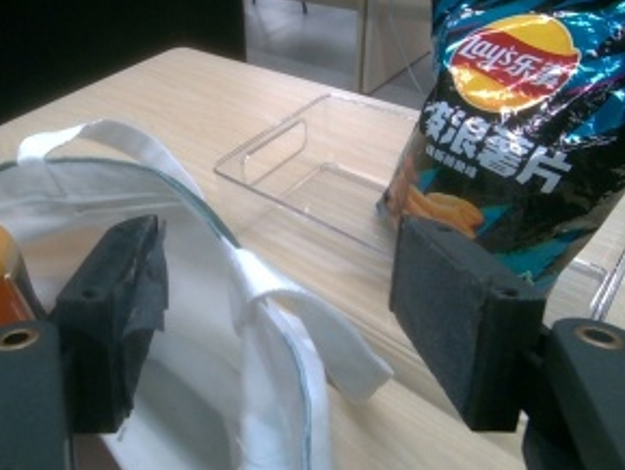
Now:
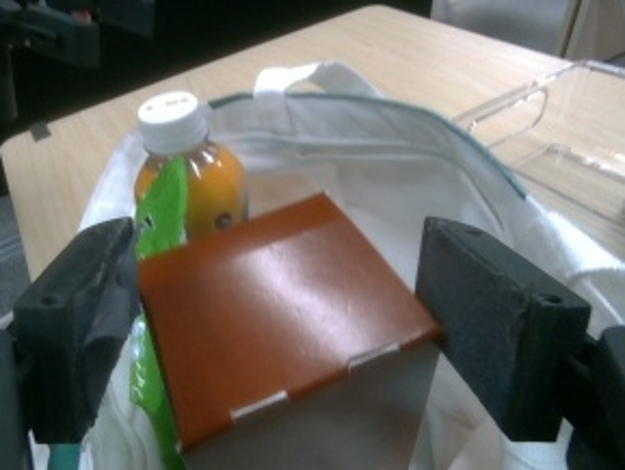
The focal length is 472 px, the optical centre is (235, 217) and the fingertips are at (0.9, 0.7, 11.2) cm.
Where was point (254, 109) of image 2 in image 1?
[23, 175]
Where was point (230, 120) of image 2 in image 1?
[6, 187]
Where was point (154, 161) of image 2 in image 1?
out of view
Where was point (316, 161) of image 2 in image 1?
[94, 215]
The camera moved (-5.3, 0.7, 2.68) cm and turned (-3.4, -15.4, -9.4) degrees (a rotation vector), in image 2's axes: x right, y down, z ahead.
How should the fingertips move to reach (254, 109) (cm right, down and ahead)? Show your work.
In image 1: (23, 175)
Lens distortion: small
Without the rotation = (23, 175) rotated by (3.4, 15.4, 9.4) degrees = (171, 129)
Disparity in x = 171 - 254 = -83 px
Pixels from centre = 171 - 235 = -64 px
Depth = (focal length × move right - pixels from centre × move ahead) / disparity = (472 × (-5.3) - (-64) × 2.68) / (-83) = (-2501.6 - (-171.52)) / (-83) = -2330.08 / (-83) = 28.1 cm
Right of the camera = (x - centre x) × depth / focal length = (254 - 235) × 28.1 / 472 = 1.1 cm
Down from the camera = (y - centre y) × depth / focal length = (109 - 217) × 28.1 / 472 = -6.4 cm
From the fingertips = (right, down, depth) - fingertips = (1.1, -6.4, 28.1) - (0.9, 0.7, 11.2) = (0.2, -7.1, 16.9) cm
Between the fingers? no
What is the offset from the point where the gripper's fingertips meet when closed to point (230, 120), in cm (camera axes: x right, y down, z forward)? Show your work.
In image 1: (6, 187)
Lens distortion: small
Without the rotation = (6, 187) rotated by (3.4, 15.4, 9.4) degrees = (155, 138)
Disparity in x = 155 - 230 = -75 px
Pixels from centre = 155 - 235 = -80 px
Depth = (focal length × move right - pixels from centre × move ahead) / disparity = (472 × (-5.3) - (-80) × 2.68) / (-75) = (-2501.6 - (-214.4)) / (-75) = -2287.2 / (-75) = 30.5 cm
Right of the camera = (x - centre x) × depth / focal length = (230 - 235) × 30.5 / 472 = -0.3 cm
Down from the camera = (y - centre y) × depth / focal length = (120 - 217) × 30.5 / 472 = -6.3 cm
From the fingertips = (right, down, depth) - fingertips = (-0.3, -6.3, 30.5) - (0.9, 0.7, 11.2) = (-1.2, -7.0, 19.3) cm
Between the fingers? no
